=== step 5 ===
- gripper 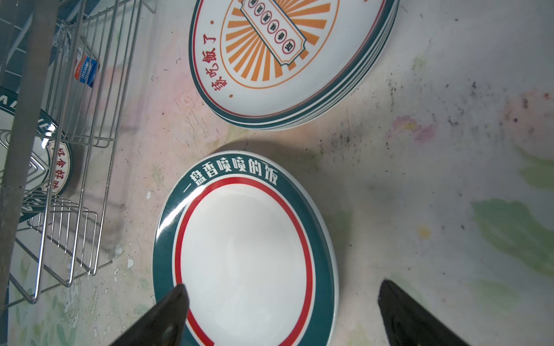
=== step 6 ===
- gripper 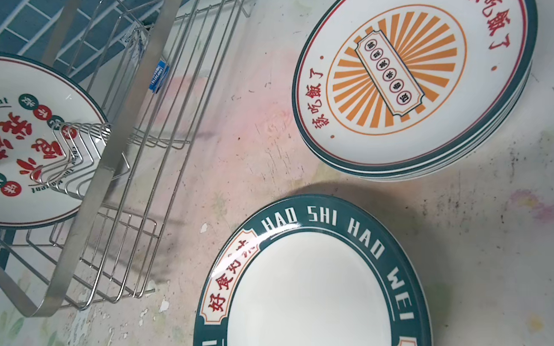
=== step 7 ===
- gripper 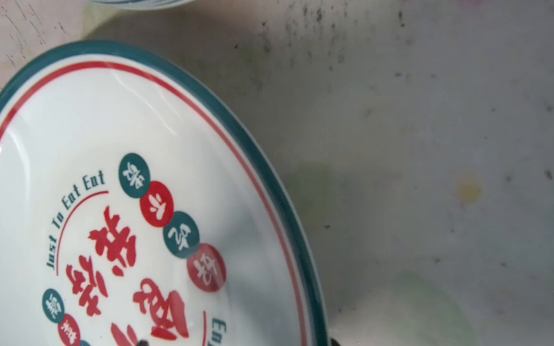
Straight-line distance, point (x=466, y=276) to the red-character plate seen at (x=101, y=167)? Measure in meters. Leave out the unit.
0.157

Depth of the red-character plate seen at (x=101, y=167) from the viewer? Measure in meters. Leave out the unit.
0.130

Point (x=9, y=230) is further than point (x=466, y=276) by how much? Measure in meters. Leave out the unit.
0.023

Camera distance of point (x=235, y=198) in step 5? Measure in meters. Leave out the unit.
0.193

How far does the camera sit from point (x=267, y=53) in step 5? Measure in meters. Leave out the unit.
0.166

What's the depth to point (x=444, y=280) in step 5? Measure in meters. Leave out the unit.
0.128

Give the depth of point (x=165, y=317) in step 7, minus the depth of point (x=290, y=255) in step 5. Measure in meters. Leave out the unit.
-0.040

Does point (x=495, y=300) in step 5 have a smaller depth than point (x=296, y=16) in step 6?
Yes.

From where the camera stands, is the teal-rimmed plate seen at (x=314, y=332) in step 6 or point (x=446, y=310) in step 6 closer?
point (x=446, y=310) in step 6

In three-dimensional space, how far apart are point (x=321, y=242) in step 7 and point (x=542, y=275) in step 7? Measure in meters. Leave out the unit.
0.072

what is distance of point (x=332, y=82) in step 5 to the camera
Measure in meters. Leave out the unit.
0.130

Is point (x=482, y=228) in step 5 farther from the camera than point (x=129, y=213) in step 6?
No.

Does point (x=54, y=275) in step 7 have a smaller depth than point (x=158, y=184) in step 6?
Yes.

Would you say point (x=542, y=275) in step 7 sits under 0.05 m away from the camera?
No.

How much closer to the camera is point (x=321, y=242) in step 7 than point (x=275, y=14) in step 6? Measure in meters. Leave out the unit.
0.276

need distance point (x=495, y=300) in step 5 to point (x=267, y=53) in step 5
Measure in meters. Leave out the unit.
0.225

